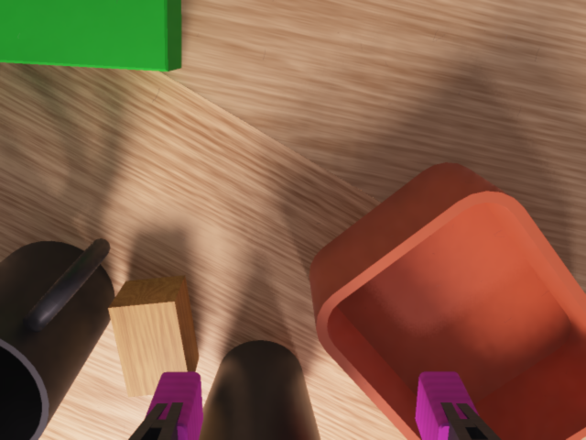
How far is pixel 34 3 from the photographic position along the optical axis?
248mm

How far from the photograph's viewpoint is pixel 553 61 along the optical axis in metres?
0.303

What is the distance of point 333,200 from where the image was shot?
0.325 metres

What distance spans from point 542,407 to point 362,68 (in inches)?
9.12

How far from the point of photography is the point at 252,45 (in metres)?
0.296

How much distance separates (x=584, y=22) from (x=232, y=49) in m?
0.195

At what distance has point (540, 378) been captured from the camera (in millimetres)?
349

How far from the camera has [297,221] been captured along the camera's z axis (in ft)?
1.076

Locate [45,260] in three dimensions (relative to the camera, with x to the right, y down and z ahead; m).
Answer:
(-0.138, 0.023, 0.301)

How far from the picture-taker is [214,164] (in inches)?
12.43

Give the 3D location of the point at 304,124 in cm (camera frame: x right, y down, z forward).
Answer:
(0.7, -5.5, 31.1)

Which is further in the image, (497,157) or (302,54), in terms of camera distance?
(497,157)

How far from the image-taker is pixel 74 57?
256mm

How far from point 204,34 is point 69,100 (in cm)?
8.5

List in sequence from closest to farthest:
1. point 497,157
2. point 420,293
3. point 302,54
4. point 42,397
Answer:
point 42,397 → point 302,54 → point 497,157 → point 420,293

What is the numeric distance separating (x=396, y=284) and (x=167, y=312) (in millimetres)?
141

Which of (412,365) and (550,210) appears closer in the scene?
(550,210)
